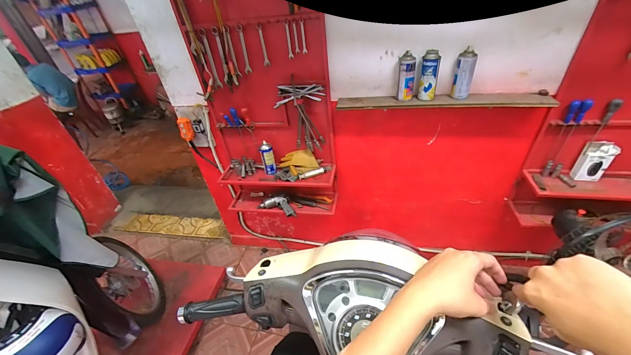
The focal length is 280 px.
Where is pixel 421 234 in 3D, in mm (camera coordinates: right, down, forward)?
(609, 328, 1604)

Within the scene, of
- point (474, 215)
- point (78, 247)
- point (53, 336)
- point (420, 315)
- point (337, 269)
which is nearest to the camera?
point (420, 315)

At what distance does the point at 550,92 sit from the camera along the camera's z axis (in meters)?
1.038

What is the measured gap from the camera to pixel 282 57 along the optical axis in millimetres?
1106

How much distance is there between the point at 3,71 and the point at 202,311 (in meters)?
1.956

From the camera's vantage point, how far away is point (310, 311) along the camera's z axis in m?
0.427

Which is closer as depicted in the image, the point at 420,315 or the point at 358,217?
the point at 420,315

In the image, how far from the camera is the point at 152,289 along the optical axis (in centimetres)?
159.2

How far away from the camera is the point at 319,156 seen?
1.373 m

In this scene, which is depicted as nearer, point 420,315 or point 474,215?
point 420,315

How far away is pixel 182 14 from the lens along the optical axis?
1.053 meters

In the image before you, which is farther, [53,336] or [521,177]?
[521,177]

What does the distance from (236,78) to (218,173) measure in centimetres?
59.2

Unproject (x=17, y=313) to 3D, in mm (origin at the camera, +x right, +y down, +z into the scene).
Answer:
(-913, 416, 854)

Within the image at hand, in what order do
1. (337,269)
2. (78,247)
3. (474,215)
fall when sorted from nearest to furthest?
(337,269)
(78,247)
(474,215)

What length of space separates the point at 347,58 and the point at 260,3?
1.217 feet

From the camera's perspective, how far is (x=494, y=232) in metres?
1.481

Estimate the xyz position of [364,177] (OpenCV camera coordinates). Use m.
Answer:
(0.254, 0.001, 1.453)

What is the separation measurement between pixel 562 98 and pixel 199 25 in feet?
4.566

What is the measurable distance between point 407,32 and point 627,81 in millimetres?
772

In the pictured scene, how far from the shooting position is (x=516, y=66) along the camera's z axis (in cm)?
102.8

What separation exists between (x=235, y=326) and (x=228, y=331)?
5.2 cm

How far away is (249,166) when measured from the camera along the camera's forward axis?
55.77 inches
